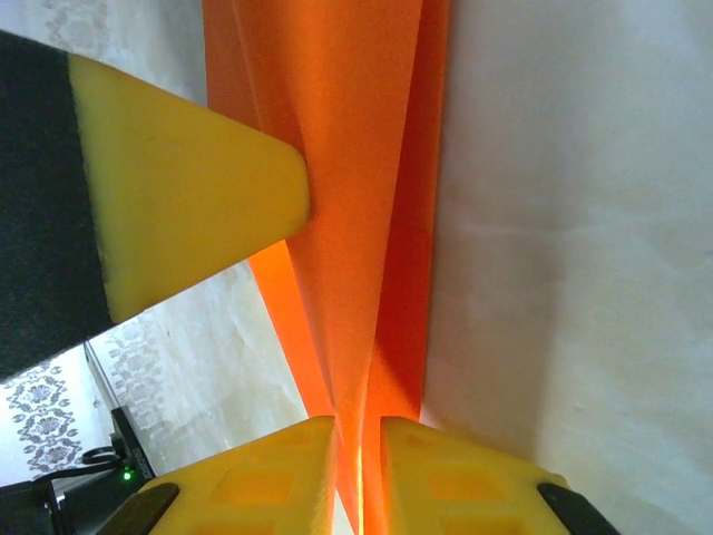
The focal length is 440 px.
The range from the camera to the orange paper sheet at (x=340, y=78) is 3.2 inches.
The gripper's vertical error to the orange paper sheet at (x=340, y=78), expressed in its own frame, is 2.7 inches up.
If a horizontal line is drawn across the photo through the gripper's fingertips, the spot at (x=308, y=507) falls below it.
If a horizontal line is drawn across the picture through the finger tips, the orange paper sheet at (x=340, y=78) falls above it.
